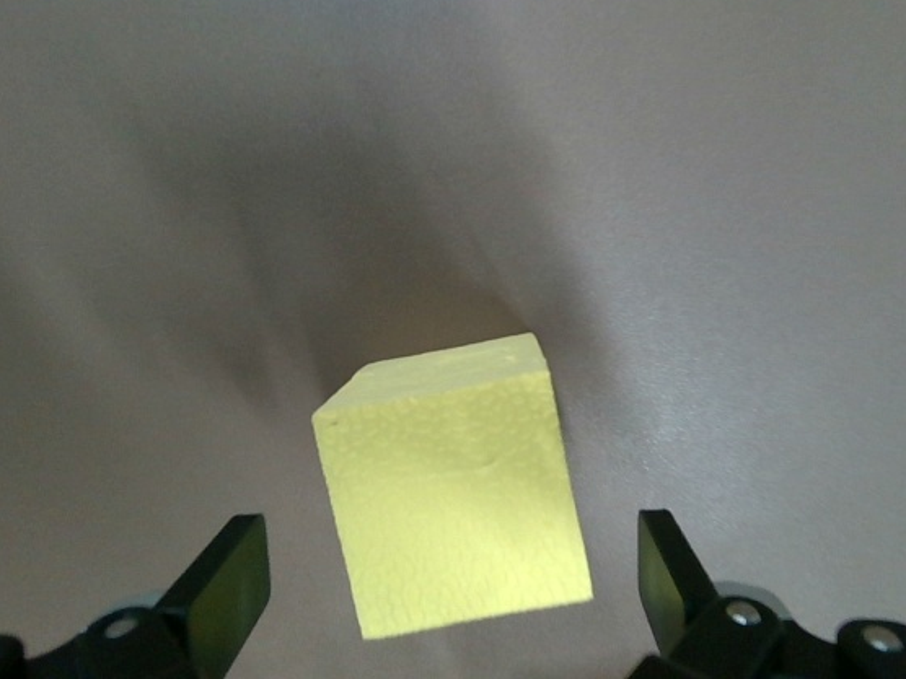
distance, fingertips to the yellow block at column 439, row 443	0.03 m
